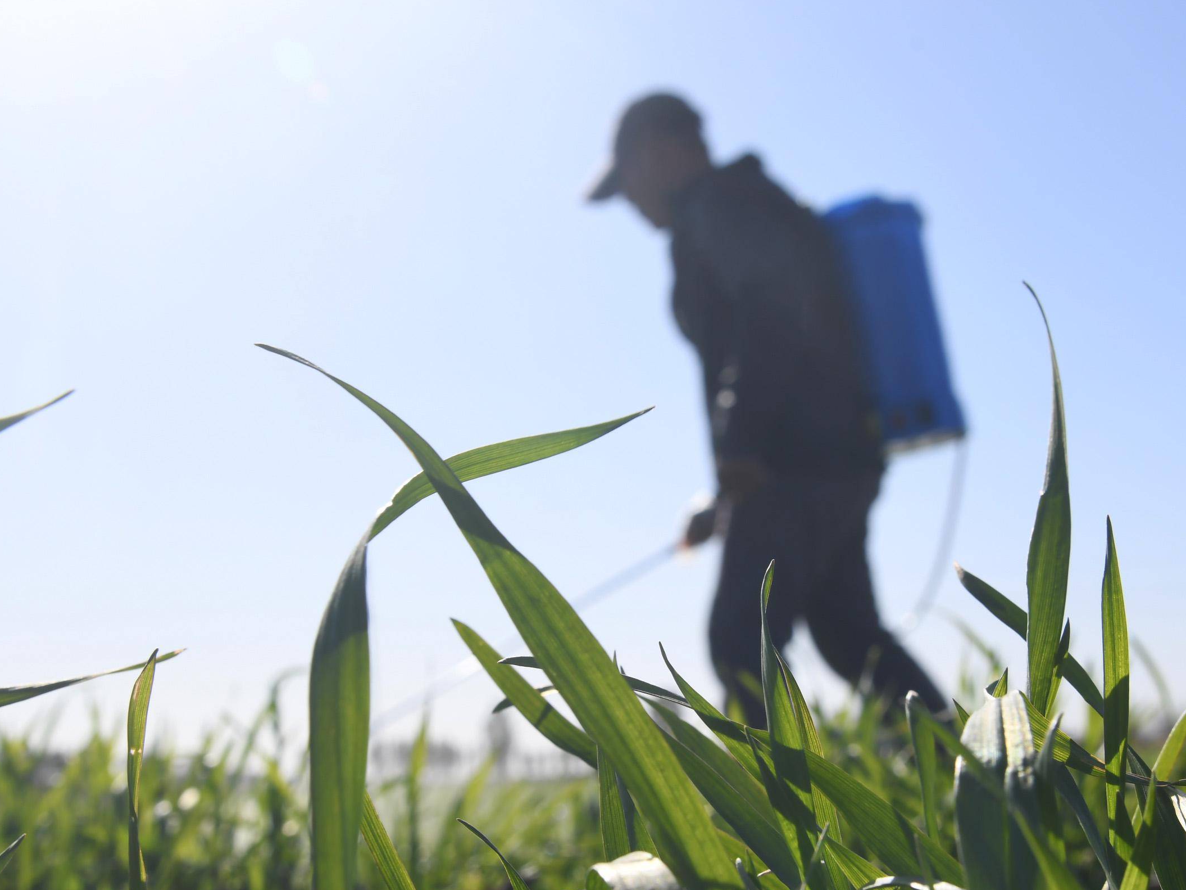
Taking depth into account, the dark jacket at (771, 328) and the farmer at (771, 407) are 0.22 m apart.
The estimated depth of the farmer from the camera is 3.95 m.
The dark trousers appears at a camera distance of 3.91 m.
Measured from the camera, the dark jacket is 4.01 m away.
